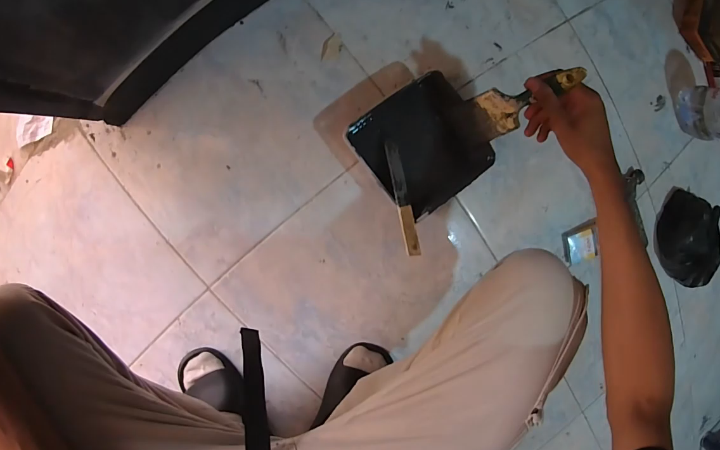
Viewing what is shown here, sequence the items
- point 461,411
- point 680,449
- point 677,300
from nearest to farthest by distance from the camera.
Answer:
point 461,411, point 677,300, point 680,449

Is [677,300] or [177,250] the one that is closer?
[177,250]

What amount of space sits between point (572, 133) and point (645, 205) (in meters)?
0.483

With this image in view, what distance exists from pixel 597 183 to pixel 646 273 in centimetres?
11.1

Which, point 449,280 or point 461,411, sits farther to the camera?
point 449,280

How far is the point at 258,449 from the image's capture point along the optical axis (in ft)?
1.016

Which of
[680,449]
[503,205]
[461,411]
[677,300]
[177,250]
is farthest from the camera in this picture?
[680,449]

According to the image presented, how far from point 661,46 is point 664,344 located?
2.379 feet

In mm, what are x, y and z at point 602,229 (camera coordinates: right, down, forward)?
(259, -2, 364)

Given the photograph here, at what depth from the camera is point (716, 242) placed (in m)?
0.634

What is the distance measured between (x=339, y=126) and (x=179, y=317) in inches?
15.39

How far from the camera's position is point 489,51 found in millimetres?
578

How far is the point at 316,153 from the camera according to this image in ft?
1.873

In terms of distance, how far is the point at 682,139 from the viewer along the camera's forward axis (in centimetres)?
67.0

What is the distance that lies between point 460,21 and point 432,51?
3.09 inches

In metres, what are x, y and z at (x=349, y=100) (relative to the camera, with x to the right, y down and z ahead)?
(-0.016, -0.186, 0.565)

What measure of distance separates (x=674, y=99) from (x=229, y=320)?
103.6 centimetres

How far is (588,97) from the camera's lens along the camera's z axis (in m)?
0.371

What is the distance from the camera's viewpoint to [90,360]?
0.859ft

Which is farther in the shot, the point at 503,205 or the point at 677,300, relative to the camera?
the point at 677,300

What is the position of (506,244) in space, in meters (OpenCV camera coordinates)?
(0.255, 0.030, 0.654)

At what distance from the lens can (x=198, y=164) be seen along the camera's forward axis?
21.40 inches

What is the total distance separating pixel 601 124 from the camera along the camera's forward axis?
0.367m
